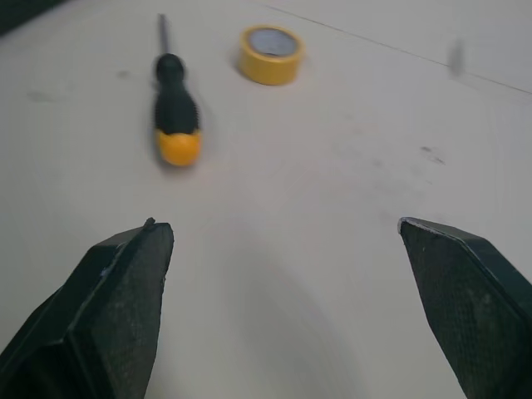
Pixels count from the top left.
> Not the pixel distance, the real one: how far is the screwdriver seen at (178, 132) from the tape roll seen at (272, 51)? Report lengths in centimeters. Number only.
10.9
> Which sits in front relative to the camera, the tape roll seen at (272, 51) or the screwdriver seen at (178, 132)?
screwdriver
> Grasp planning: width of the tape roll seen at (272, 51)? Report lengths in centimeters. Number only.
4.5
